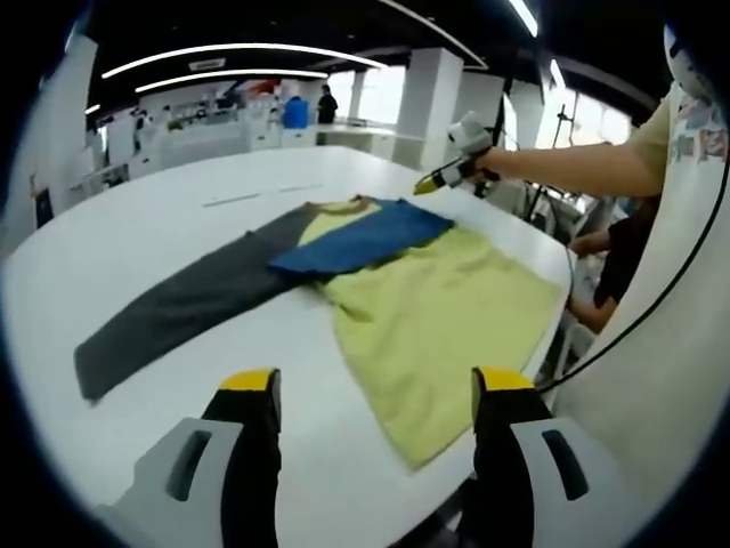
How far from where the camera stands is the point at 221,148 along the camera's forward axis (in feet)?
2.735

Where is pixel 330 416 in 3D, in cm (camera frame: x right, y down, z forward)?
(-3.4, 11.0, 15.8)

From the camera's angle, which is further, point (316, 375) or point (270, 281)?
point (270, 281)

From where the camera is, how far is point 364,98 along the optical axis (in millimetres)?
4794

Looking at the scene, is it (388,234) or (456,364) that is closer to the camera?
(456,364)

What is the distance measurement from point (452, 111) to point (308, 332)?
15.759 feet

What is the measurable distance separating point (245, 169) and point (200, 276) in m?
0.544

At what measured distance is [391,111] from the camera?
14.591ft

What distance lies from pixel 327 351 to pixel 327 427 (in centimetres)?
7.1

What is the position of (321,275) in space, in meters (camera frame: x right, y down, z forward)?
(-0.058, 0.006, 0.261)

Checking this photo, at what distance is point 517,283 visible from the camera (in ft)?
1.067

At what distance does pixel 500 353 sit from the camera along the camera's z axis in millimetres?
222

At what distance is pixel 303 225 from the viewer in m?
0.375

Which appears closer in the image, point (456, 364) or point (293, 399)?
point (293, 399)

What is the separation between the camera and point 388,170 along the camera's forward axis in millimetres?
791

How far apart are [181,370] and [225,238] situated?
230 mm

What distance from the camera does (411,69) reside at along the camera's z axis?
3256 millimetres

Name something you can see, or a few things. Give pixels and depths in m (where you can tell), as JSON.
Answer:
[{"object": "dark grey sleeve", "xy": [171, 314], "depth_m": 0.186}, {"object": "white table", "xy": [171, 228], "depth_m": 0.322}, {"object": "person", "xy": [621, 257]}]
